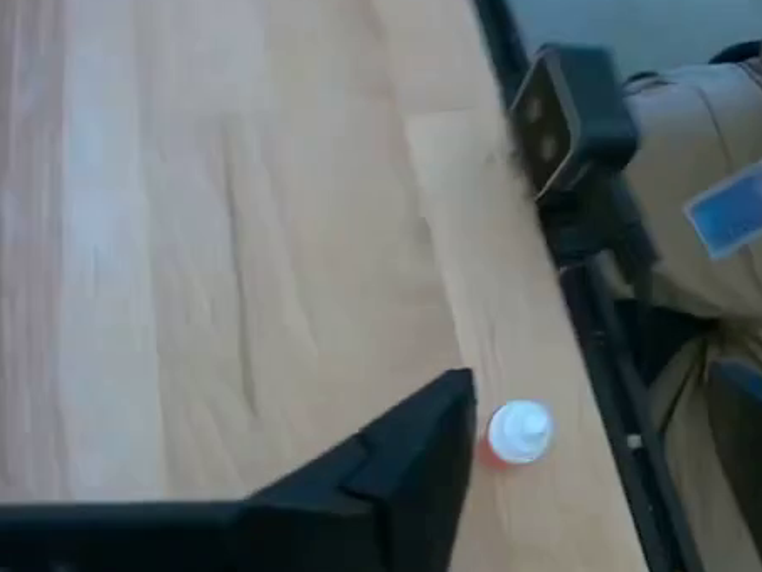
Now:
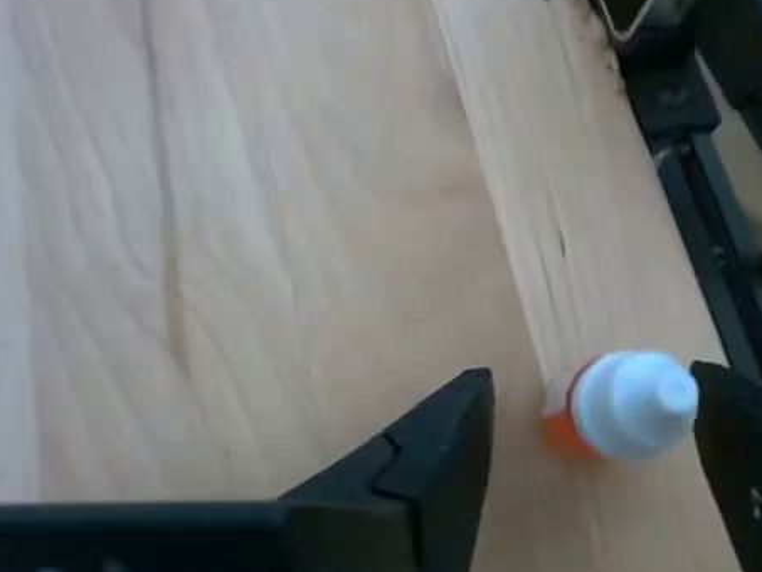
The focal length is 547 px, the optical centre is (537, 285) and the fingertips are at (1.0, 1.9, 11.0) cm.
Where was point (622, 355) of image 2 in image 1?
[515, 402]
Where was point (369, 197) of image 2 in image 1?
[368, 302]
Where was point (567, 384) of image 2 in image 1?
[488, 419]
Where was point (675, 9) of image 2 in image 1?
[566, 184]
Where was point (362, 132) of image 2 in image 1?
[365, 259]
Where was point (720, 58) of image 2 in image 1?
[592, 217]
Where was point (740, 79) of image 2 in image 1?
[604, 232]
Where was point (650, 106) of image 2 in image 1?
[557, 236]
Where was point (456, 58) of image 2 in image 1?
[429, 206]
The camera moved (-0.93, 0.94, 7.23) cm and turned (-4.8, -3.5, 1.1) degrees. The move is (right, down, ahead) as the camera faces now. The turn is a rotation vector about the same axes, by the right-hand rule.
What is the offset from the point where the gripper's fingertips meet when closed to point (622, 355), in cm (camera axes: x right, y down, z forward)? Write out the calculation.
Same point in image 1: (515, 402)
Lens distortion: small
With the camera's turn undone = (515, 402) rotated by (4.8, 3.5, -1.1) degrees = (550, 355)
Shift in x = 550 - 622 = -72 px
Pixels from centre = 550 - 537 = 13 px
Depth = (focal length * move right - pixels from centre * move ahead) / shift = (547 * (-0.93) - 13 * 7.23) / (-72) = (-508.71 - 93.99) / (-72) = -602.7 / (-72) = 8.4 cm
Right of the camera = (x - centre x) * depth / focal length = (622 - 537) * 8.4 / 547 = 1.3 cm
Down from the camera = (y - centre y) * depth / focal length = (355 - 285) * 8.4 / 547 = 1.1 cm
Offset = (right, down, depth) - fingertips = (1.3, 1.1, 8.4) - (1.0, 1.9, 11.0) = (0.3, -0.8, -2.6) cm
Between the fingers? maybe
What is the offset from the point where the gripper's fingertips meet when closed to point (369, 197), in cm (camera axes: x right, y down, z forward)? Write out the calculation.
Same point in image 1: (368, 302)
Lens distortion: small
With the camera's turn undone = (368, 302) rotated by (4.8, 3.5, -1.1) degrees = (404, 259)
Shift in y = 259 - 197 = 62 px
Pixels from centre = 259 - 285 = -26 px
Depth = (focal length * move down - pixels from centre * move ahead) / shift = (547 * 0.94 - (-26) * 7.23) / 62 = (514.18 - (-187.98)) / 62 = 702.16 / 62 = 11.3 cm
Right of the camera = (x - centre x) * depth / focal length = (369 - 537) * 11.3 / 547 = -3.5 cm
Down from the camera = (y - centre y) * depth / focal length = (197 - 285) * 11.3 / 547 = -1.8 cm
Offset = (right, down, depth) - fingertips = (-3.5, -1.8, 11.3) - (1.0, 1.9, 11.0) = (-4.5, -3.7, 0.3) cm
Between the fingers? no
